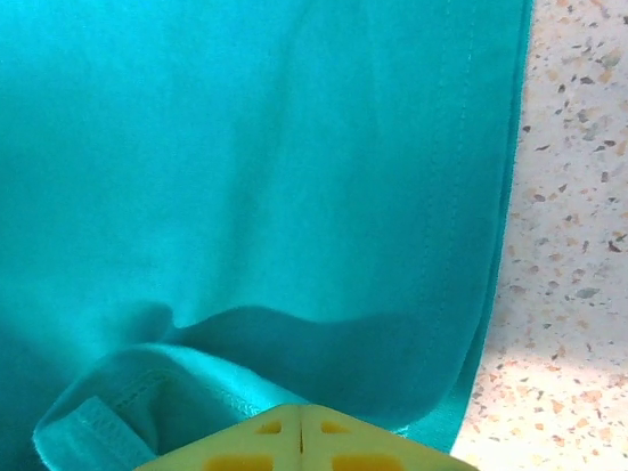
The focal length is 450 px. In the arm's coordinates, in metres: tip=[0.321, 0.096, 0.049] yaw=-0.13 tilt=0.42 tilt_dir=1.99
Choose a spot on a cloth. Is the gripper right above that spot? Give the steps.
Cloth: at (213, 154)
Going straight down, the gripper lands at: (327, 371)
Gap right in the image ≈ -0.032 m
Gap up in the image ≈ 0.061 m
Image right, in the arm's axes = (cos(yaw), sin(yaw)) = (cos(-0.13), sin(-0.13)) = (0.992, -0.130)
Image up, in the arm's axes = (-sin(yaw), cos(yaw)) = (0.130, 0.992)
Move = gap right · image right + gap up · image up = -0.032 · (0.992, -0.130) + 0.061 · (0.130, 0.992) = (-0.024, 0.065) m
New position = tip + move = (0.321, 0.096) + (-0.024, 0.065) = (0.297, 0.161) m
Distance to move = √((-0.024)² + 0.065²) = 0.069 m
Lined up (within 0.02 m)? 0.069 ≥ 0.02, so no
